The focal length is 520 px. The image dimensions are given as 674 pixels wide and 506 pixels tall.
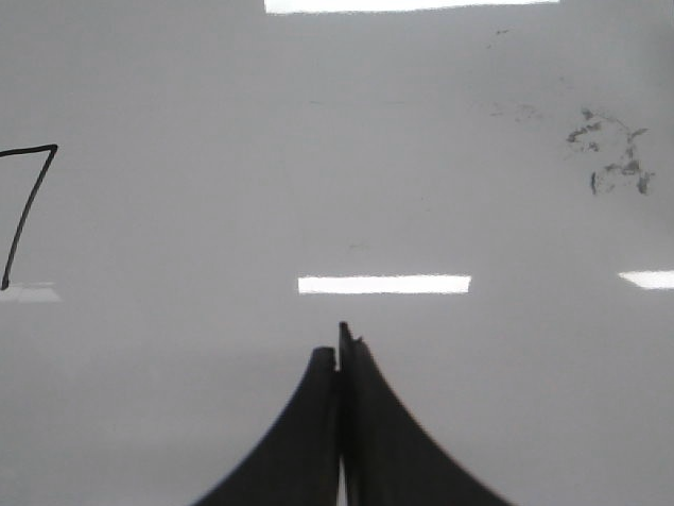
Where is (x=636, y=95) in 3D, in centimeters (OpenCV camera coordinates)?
(19.4, -10.2, 33.6)

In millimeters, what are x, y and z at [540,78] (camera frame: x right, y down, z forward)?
(134, -114, 340)

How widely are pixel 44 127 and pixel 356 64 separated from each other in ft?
0.697

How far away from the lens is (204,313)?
0.332 meters

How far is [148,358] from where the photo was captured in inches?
13.01

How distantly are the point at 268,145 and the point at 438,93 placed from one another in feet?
0.386

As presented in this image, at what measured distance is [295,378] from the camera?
322mm

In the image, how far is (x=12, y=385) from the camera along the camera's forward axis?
1.099ft

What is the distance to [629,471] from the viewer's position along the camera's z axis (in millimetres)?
300

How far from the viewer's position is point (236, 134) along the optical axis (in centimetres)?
34.3

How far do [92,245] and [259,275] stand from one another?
112 millimetres

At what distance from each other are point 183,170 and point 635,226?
289mm

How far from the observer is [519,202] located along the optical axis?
32.7 cm

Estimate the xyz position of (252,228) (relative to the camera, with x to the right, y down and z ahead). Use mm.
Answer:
(-55, -16, 336)

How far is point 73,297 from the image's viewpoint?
0.341 m

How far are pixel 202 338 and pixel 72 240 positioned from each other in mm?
109

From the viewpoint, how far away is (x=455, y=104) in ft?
1.113

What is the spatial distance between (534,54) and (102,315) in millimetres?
328
